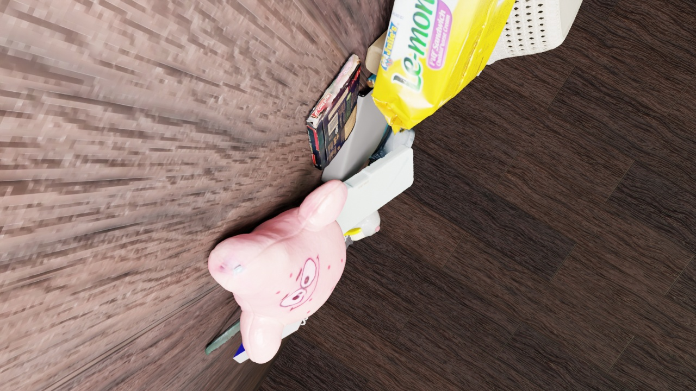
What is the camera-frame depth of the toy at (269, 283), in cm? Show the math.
Edge pixels: (207, 268), (346, 189)
Actual size parallel to the image plane ≈ 15.4 cm
Apparent size = √((346 − 207)² + (268 − 189)²) = 160 px
Focal length ≈ 500 px
Depth = focal length × actual size ÷ apparent size = 500 × 15.4 ÷ 160 = 48.1 cm
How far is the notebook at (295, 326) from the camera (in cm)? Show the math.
Edge pixels: (236, 329), (361, 229)
Actual size parallel to the image plane ≈ 23.6 cm
Apparent size = √((361 − 236)² + (329 − 229)²) = 160 px
Depth = focal length × actual size ÷ apparent size = 500 × 23.6 ÷ 160 = 73.8 cm
